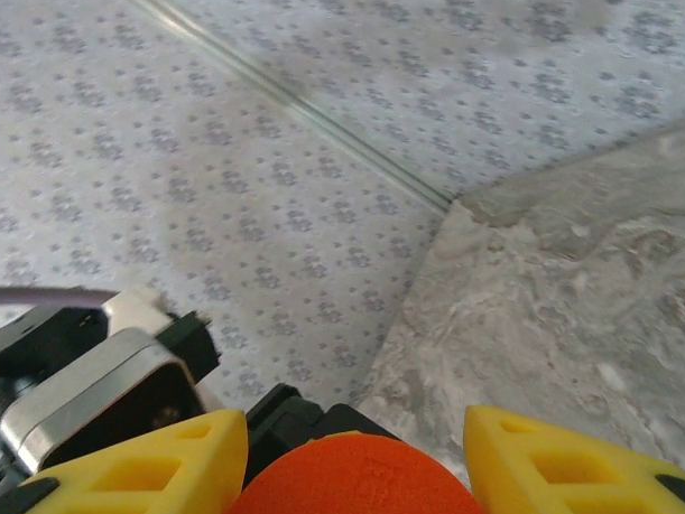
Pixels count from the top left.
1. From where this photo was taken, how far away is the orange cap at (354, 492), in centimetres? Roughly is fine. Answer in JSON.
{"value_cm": 7}
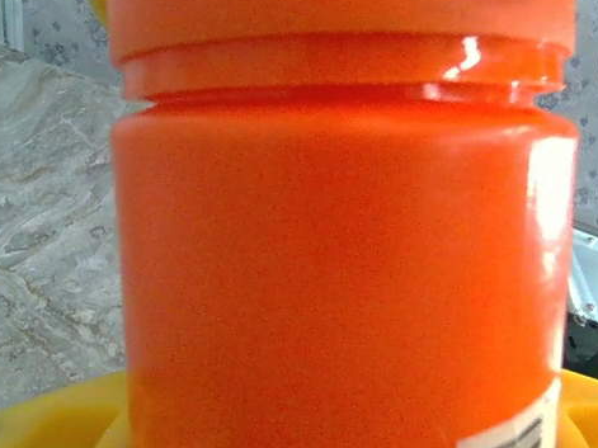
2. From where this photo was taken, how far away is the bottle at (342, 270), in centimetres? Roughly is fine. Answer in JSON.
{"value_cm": 5}
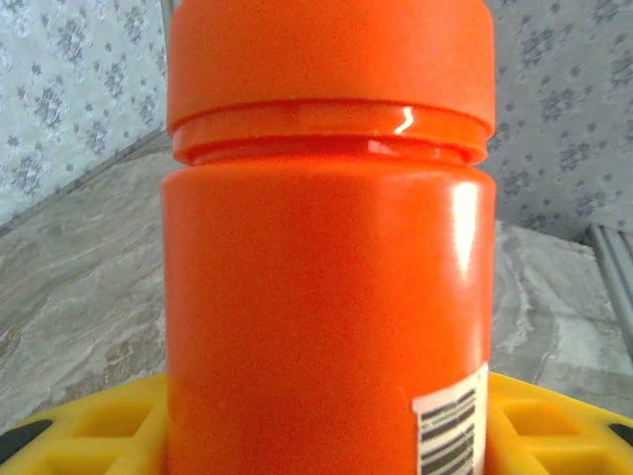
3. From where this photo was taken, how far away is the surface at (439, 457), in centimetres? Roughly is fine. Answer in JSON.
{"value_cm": 5}
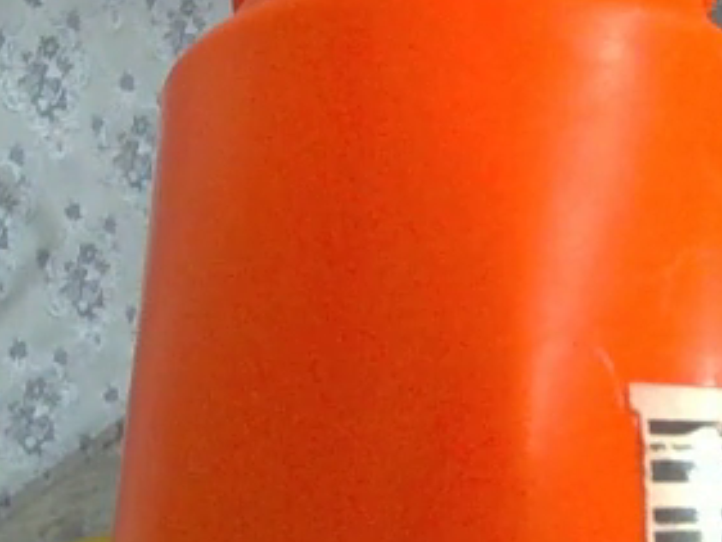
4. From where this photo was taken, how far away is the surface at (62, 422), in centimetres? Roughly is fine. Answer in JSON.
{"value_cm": 65}
